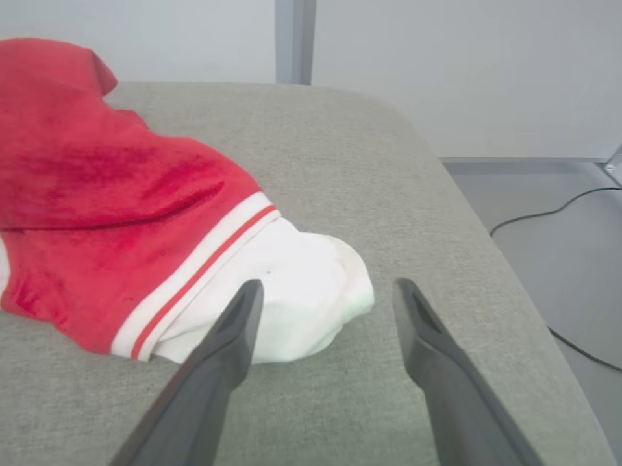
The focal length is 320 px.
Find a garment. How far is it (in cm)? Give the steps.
Location: (67, 182)
Opposite edges: (48, 322), (187, 138)
Apparent size = sqrt((187 - 48)**2 + (322 - 138)**2) = 231 px
Actual size ~ 11.9 cm
Depth = focal length * actual size / apparent size = 320 * 11.9 / 231 = 16.5 cm
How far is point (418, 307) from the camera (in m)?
0.090
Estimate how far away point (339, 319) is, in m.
0.149
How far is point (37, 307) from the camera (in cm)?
16.1
